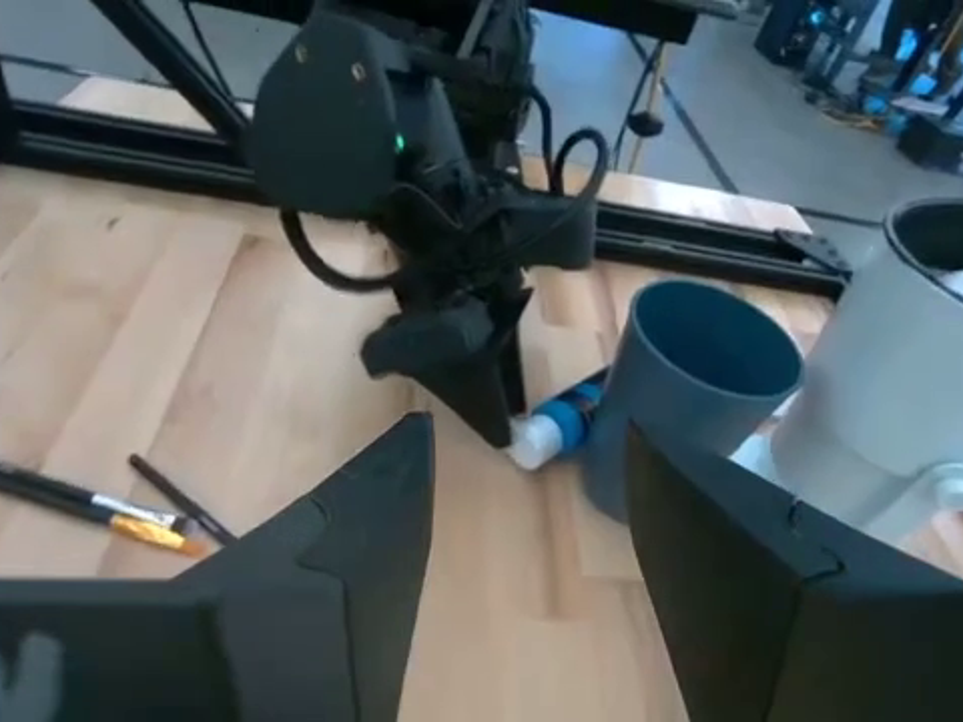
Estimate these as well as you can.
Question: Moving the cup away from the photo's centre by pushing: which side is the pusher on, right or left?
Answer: Left.

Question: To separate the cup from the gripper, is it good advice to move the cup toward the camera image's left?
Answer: No.

